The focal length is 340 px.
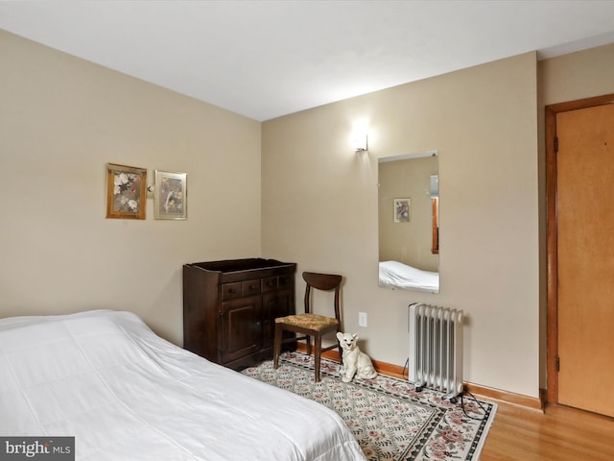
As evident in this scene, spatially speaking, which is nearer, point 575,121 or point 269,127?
point 575,121

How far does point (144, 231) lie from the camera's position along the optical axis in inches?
113

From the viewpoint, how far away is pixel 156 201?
295 centimetres

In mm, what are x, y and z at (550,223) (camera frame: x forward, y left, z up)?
(2490, -1781, 53)

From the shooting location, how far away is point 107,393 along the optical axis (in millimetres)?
1601

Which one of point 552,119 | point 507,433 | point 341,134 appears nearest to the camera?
point 507,433

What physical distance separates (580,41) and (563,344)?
2.09 m

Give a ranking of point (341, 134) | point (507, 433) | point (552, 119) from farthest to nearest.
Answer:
point (341, 134), point (552, 119), point (507, 433)

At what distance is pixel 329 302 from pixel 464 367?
4.29 ft

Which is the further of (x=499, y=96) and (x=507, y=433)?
(x=499, y=96)

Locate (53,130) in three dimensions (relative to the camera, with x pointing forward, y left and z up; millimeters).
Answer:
(2359, 1761, 696)

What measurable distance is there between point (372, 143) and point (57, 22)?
243 cm

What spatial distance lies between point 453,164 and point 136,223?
8.64 ft

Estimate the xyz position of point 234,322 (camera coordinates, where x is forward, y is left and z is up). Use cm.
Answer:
(299, 64, -81)

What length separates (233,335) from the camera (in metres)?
2.98

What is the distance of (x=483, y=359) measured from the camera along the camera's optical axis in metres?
2.60

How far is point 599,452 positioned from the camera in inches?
76.9

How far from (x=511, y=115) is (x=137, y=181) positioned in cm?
295

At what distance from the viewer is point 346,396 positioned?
260cm

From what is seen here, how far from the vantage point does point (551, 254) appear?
8.17 ft

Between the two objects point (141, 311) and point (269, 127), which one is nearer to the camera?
point (141, 311)

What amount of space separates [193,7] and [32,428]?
216 cm

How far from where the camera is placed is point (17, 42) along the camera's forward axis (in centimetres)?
221
